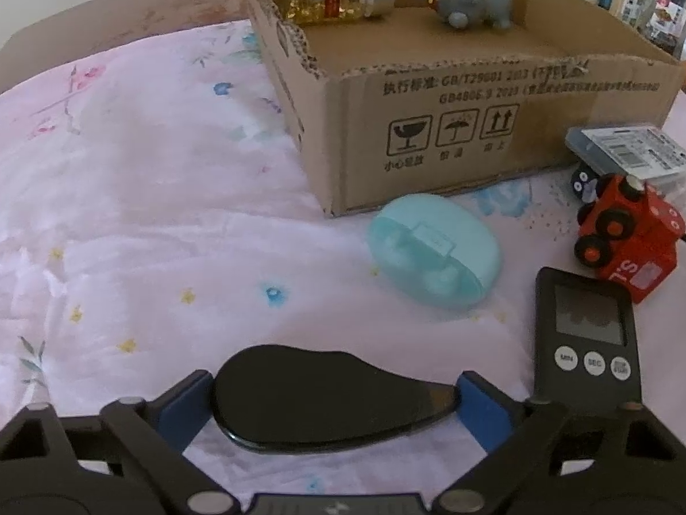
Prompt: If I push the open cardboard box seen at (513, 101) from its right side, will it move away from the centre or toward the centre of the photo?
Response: toward the centre

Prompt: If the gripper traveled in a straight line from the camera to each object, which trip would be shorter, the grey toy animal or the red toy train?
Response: the red toy train

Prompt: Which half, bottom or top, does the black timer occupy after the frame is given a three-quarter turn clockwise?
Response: top

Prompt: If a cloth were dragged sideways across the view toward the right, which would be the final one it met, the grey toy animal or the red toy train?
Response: the red toy train

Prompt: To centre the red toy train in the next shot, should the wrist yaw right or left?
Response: right

